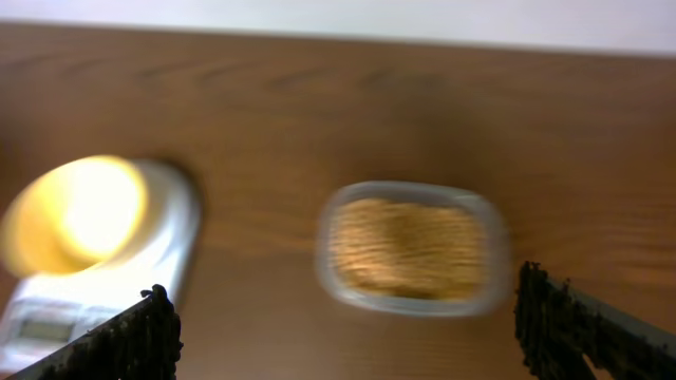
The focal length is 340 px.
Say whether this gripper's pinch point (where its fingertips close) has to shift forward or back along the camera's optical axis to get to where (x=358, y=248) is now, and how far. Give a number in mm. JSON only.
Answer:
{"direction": "forward", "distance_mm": 233}

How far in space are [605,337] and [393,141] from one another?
0.392m

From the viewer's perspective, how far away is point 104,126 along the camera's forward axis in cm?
46.2

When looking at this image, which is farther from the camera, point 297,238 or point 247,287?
point 297,238

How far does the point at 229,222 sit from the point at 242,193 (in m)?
0.038

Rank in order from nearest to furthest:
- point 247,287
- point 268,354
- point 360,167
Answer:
point 268,354
point 247,287
point 360,167

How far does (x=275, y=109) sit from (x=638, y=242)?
465 millimetres

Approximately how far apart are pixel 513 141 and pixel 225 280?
0.392m

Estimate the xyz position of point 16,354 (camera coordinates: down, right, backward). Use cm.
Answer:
(15.9, -30.4, -32.6)

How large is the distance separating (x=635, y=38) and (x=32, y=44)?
0.906 m

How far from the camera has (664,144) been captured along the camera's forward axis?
439mm

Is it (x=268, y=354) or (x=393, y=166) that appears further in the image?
(x=393, y=166)

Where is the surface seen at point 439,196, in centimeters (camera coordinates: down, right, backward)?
(0.8, 10.4, -33.7)

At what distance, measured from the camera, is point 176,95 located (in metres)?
0.483

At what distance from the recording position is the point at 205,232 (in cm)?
39.3

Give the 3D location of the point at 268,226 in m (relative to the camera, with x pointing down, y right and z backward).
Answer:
(0.044, -0.076, -0.396)

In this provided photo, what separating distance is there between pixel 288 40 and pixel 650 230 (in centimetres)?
53.2

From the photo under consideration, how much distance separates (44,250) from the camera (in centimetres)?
32.2

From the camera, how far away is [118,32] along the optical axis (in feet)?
1.779

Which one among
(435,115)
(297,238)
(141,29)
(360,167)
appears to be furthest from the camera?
(141,29)

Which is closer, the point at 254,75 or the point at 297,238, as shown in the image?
the point at 297,238

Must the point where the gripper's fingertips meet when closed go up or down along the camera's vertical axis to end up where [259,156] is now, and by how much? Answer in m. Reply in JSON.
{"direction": "up", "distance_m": 0.075}

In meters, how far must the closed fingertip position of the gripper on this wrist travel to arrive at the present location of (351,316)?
0.276

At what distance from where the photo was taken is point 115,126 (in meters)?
0.461

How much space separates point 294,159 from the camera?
43.5 centimetres

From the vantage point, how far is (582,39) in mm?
496

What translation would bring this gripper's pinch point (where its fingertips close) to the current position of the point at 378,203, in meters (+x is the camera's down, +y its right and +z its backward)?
(-0.020, 0.044, -0.251)
